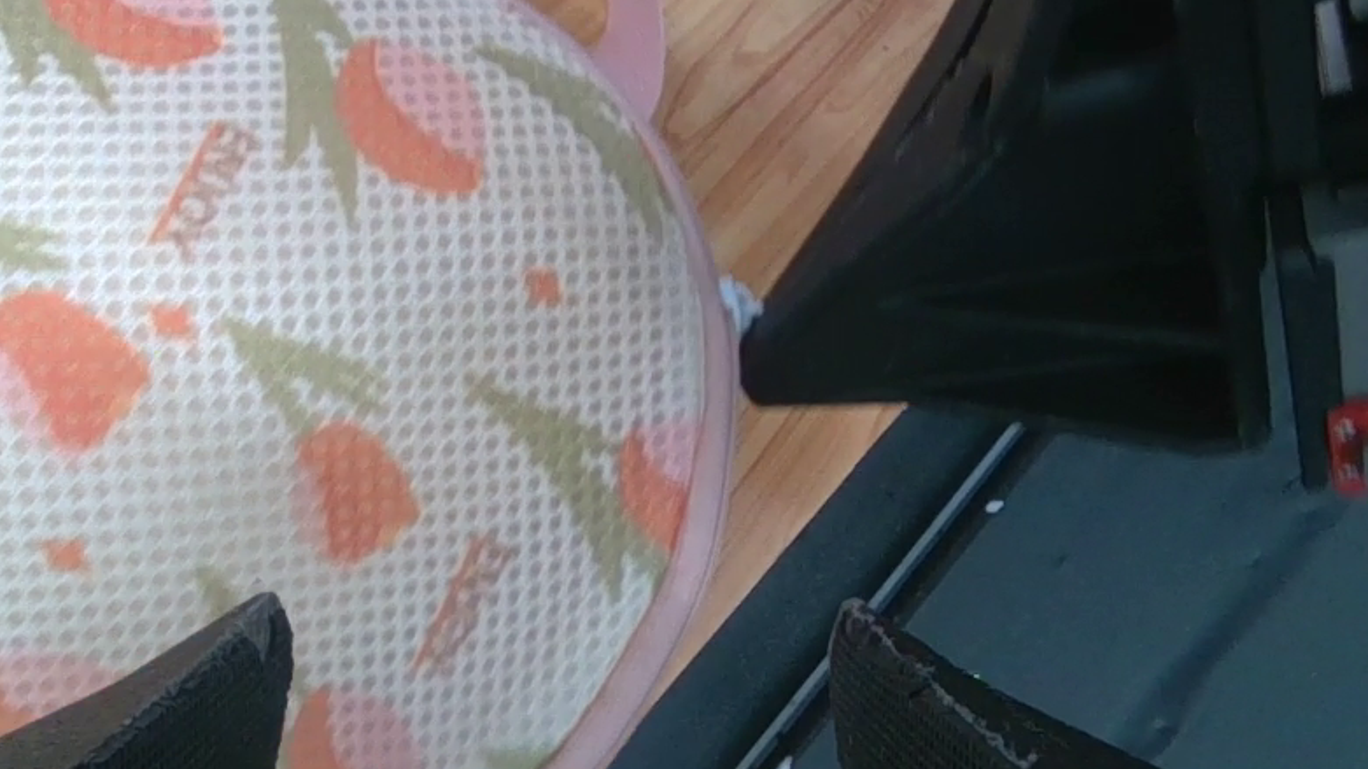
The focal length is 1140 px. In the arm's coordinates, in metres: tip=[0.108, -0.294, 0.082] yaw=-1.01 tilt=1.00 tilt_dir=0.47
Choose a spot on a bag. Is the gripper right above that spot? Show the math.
Bag: pixel (67, 254)
Where the gripper would land: (532, 631)
Error right in the picture: about -0.071 m
Error up in the picture: about 0.055 m
Picture right, in the arm's axes = (cos(yaw), sin(yaw)) = (cos(-1.01), sin(-1.01)) = (0.532, -0.847)
Picture up, in the arm's axes = (-sin(yaw), cos(yaw)) = (0.847, 0.532)
Move = error right * picture right + error up * picture up = -0.071 * (0.532, -0.847) + 0.055 * (0.847, 0.532) = (0.009, 0.089) m
Goal = tip + move = (0.108, -0.294) + (0.009, 0.089) = (0.117, -0.205) m
Distance to move = sqrt(0.009^2 + 0.089^2) = 0.089 m
Lined up (within 0.02 m)? 0.089 >= 0.02, so no
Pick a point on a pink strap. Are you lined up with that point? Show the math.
Pink strap: pixel (636, 32)
Where the gripper would land: (532, 631)
Error right in the picture: about 0.024 m
Error up in the picture: about 0.122 m
Picture right, in the arm's axes = (cos(yaw), sin(yaw)) = (cos(-1.01), sin(-1.01)) = (0.532, -0.847)
Picture up, in the arm's axes = (-sin(yaw), cos(yaw)) = (0.847, 0.532)
Move = error right * picture right + error up * picture up = 0.024 * (0.532, -0.847) + 0.122 * (0.847, 0.532) = (0.116, 0.045) m
Goal = tip + move = (0.108, -0.294) + (0.116, 0.045) = (0.224, -0.249) m
Distance to move = sqrt(0.116^2 + 0.045^2) = 0.124 m
Lined up (within 0.02 m)? 0.124 >= 0.02, so no
